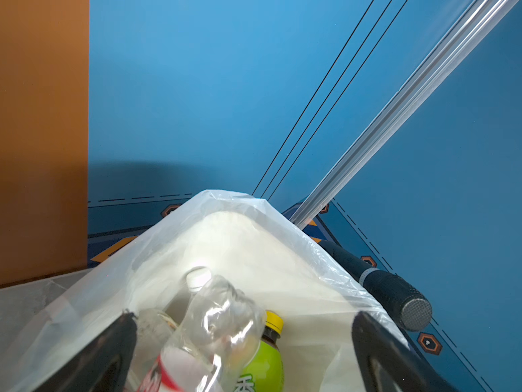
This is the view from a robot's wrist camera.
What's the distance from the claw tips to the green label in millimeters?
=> 190
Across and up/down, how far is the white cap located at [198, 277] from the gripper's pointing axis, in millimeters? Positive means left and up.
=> (+46, -85)
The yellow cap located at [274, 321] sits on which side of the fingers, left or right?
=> right
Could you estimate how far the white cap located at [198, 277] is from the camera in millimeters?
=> 232
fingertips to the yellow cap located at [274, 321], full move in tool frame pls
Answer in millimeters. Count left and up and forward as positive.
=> (-39, -170, +126)
